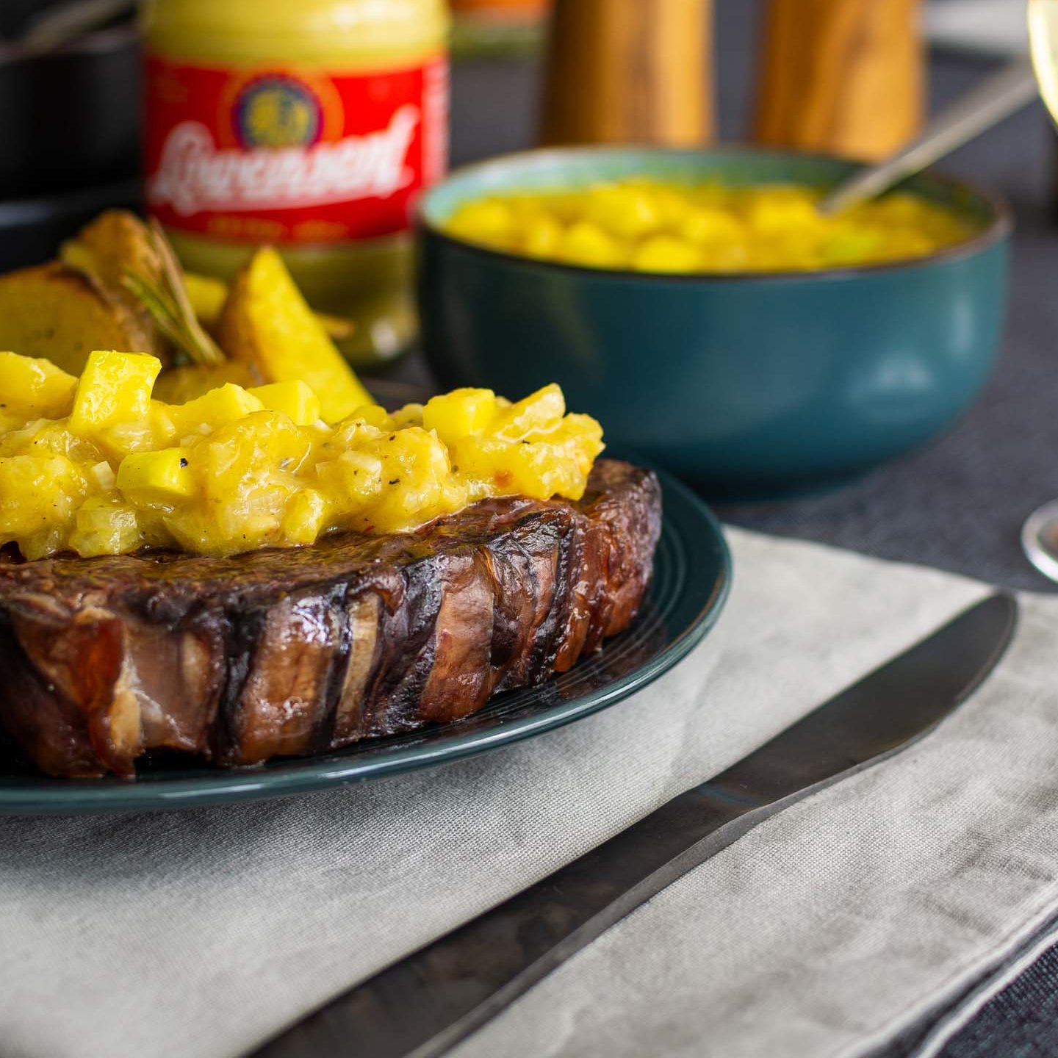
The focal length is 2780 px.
How far does the teal ceramic bowl at pixel <718, 333> extend at its longest in cm? Digits only.
13.2
